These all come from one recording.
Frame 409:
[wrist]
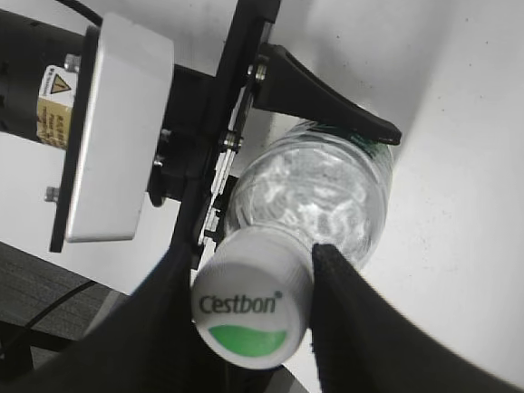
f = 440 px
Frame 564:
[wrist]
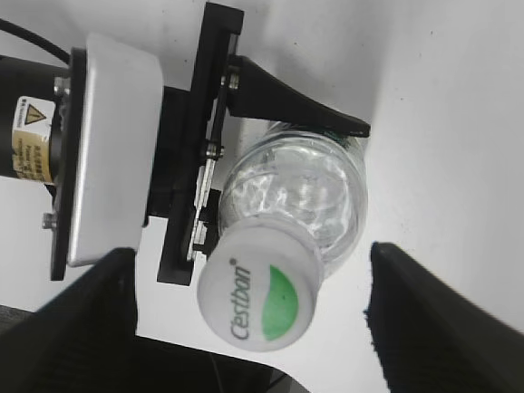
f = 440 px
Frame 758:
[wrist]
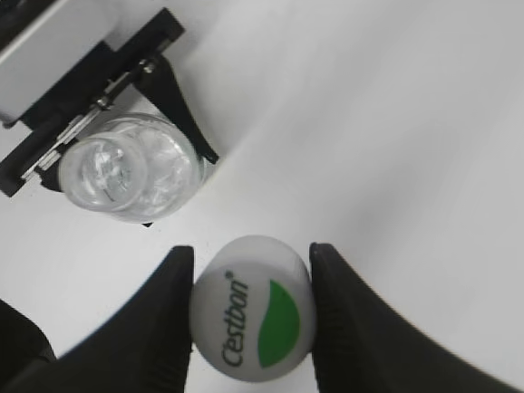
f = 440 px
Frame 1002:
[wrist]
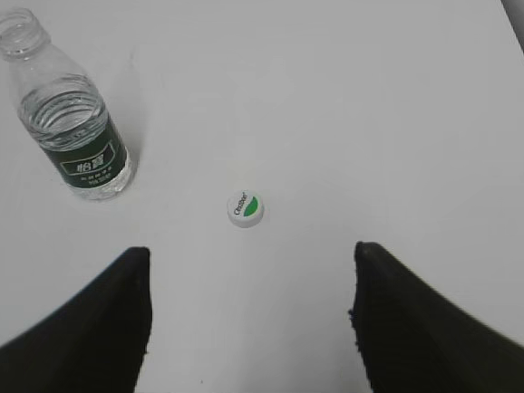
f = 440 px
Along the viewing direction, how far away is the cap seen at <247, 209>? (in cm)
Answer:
37.1 centimetres.
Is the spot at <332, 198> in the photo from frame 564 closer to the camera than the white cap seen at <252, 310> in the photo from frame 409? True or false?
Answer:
False.
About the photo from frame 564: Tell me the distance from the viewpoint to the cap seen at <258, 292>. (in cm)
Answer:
11.3 centimetres.
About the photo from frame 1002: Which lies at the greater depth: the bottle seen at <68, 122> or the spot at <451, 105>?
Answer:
The spot at <451, 105>.
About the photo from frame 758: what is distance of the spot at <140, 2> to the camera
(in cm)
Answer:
31.9 centimetres.
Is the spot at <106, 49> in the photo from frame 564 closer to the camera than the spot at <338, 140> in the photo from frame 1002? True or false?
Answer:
True.
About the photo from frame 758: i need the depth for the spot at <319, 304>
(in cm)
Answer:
10.3 centimetres.
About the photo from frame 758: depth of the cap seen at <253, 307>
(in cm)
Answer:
9.9 centimetres.
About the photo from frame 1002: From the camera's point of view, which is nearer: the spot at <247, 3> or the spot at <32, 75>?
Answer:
The spot at <32, 75>.
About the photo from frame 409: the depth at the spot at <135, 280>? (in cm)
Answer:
35.1 centimetres.
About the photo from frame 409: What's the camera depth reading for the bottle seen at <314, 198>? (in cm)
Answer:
15.8 centimetres.
